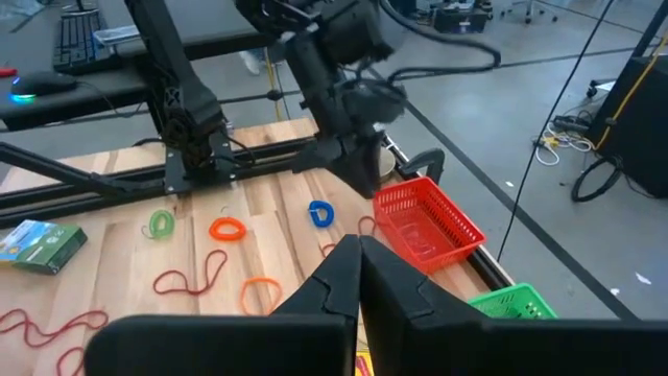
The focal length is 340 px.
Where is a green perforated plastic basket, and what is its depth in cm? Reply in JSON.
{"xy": [516, 302], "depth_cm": 41.7}
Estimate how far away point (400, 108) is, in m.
0.377
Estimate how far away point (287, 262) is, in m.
0.502
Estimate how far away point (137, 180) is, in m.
0.628
